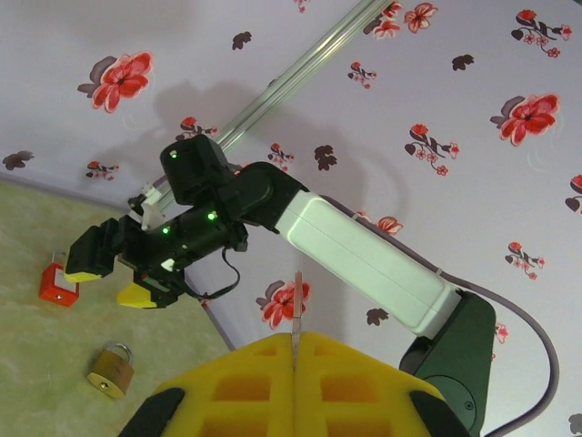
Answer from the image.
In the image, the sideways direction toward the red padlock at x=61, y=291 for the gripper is left.
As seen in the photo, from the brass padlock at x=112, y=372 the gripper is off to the right.
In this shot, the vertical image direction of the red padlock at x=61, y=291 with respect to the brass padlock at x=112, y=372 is up.
